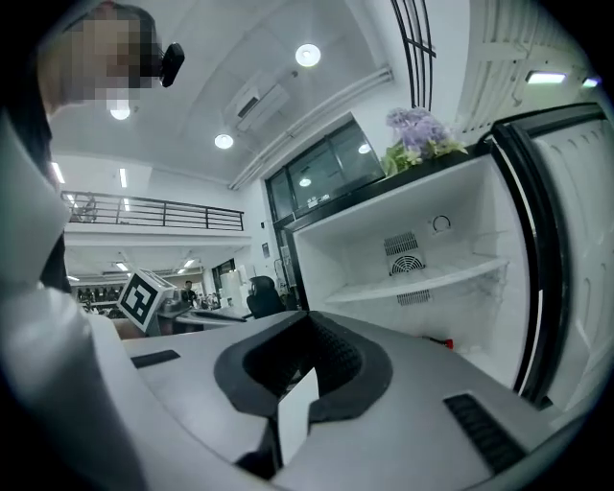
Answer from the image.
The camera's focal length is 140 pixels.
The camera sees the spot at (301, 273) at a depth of 11.8 in.
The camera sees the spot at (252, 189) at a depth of 184.6 in.
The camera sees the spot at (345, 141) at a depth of 129.0 in.
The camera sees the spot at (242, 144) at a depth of 143.5 in.
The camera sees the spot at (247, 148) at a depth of 149.1 in.
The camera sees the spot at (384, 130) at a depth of 96.5 in.
